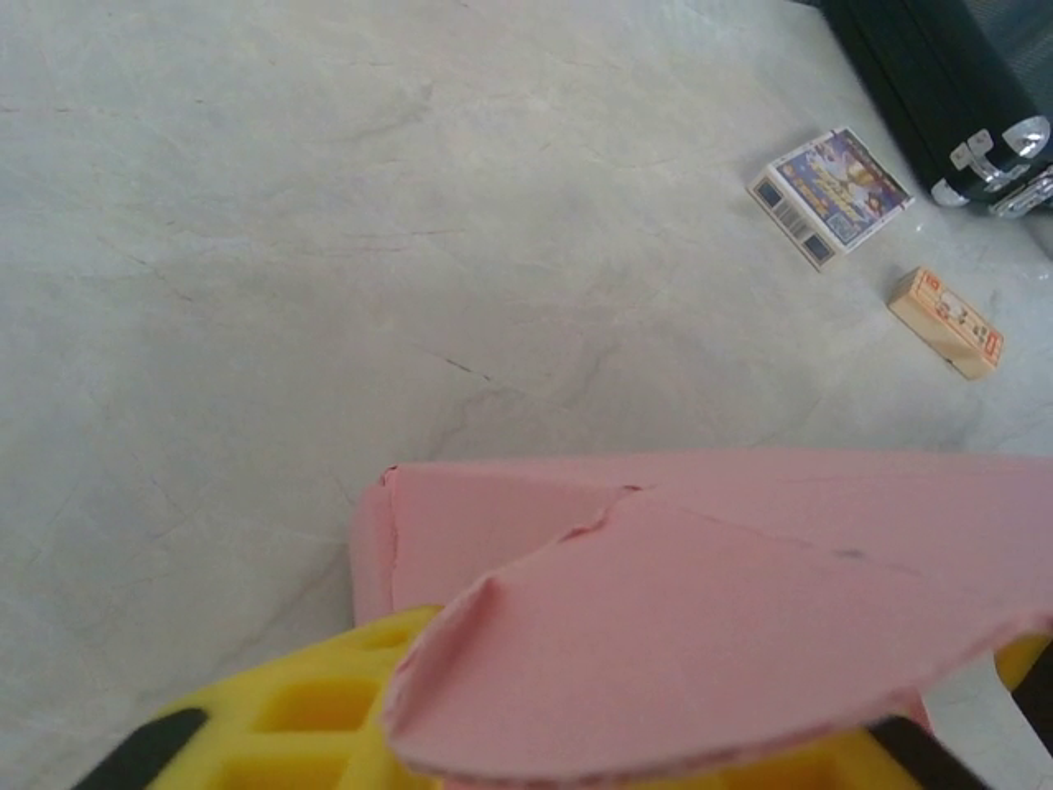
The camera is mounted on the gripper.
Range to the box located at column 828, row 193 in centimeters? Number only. 33.1
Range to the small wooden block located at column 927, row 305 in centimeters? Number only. 32.7
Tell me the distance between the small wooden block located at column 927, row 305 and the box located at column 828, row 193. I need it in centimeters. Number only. 7.6
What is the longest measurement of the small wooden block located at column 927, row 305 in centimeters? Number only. 6.3
